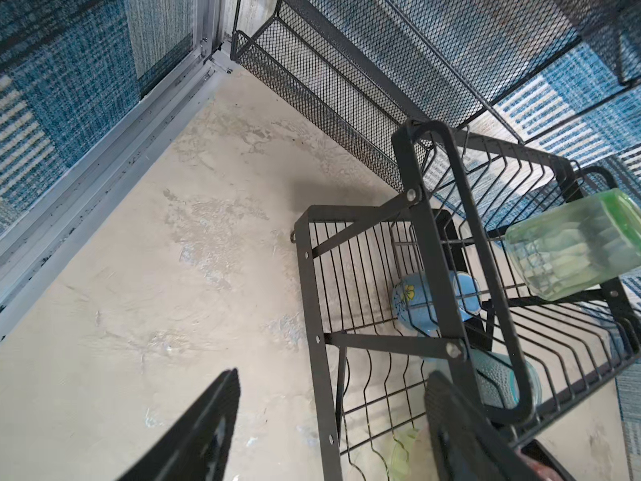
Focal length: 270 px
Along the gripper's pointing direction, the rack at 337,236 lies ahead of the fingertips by 19 cm.
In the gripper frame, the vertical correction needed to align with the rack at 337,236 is 4 cm down.
